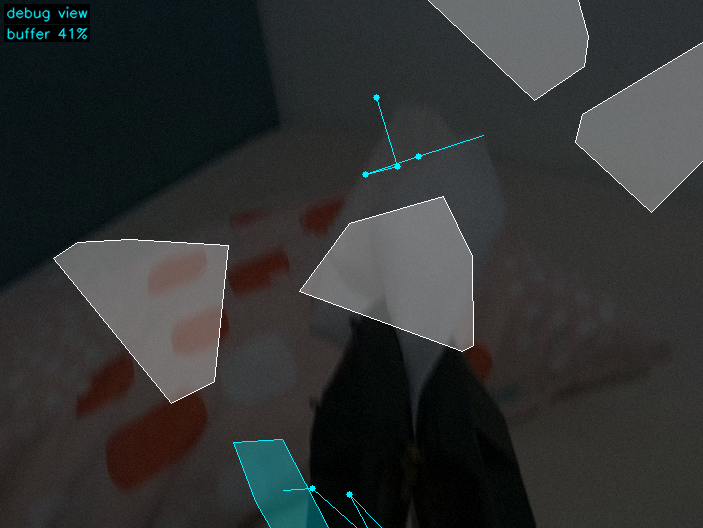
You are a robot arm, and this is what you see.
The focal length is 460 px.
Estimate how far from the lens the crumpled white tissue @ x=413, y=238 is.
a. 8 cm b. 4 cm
a
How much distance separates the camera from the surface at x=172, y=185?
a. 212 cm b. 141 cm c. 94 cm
c
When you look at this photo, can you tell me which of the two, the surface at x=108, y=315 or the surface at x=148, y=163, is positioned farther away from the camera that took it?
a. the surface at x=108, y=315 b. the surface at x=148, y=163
b
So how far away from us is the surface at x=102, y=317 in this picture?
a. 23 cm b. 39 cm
b
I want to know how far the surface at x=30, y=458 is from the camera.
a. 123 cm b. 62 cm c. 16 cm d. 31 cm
d
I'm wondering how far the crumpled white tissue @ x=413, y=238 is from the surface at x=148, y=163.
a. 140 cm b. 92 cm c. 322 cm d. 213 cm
b
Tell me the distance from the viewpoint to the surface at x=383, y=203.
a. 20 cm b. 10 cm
b
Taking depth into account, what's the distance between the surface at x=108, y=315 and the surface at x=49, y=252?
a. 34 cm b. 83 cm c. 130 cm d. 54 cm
d
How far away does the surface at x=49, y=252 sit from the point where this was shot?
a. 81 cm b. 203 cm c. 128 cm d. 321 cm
a
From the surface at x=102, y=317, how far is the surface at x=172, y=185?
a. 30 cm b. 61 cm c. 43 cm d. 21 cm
b
